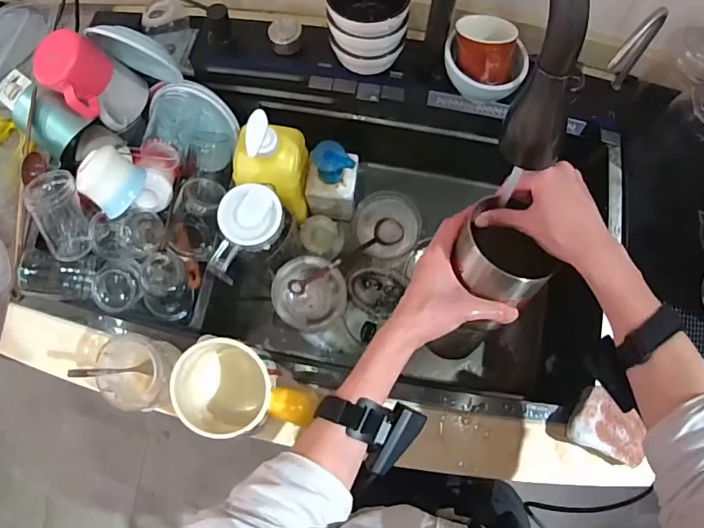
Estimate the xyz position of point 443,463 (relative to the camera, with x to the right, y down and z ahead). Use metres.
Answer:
(0.102, 0.220, 0.541)

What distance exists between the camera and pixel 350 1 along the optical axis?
0.529 meters

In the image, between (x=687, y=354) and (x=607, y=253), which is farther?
(x=607, y=253)

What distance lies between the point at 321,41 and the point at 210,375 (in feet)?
1.344

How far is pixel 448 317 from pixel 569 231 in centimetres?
12.9

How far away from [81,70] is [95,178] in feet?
0.428

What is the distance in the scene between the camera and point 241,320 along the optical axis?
0.759 metres

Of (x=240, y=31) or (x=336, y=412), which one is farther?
(x=240, y=31)

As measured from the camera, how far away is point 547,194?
1.454 feet

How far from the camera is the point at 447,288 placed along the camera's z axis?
0.465 meters

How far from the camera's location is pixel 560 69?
1.061 feet

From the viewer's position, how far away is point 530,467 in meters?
0.547

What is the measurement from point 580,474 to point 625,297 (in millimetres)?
262

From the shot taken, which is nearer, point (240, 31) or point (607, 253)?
point (607, 253)

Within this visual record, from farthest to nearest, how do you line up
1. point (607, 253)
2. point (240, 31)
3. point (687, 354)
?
point (240, 31) → point (607, 253) → point (687, 354)

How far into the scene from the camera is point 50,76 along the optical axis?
1.617ft

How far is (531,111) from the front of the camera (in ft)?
1.193

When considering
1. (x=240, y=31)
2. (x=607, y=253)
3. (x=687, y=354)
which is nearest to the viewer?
(x=687, y=354)

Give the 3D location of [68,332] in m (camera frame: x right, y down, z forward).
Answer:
(-0.332, 0.087, 0.551)

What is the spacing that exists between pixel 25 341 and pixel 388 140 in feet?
2.120

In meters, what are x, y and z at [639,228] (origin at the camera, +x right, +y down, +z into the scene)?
(0.382, -0.039, 0.619)

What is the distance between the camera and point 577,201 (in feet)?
1.421

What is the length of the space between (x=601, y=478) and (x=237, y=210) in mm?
525
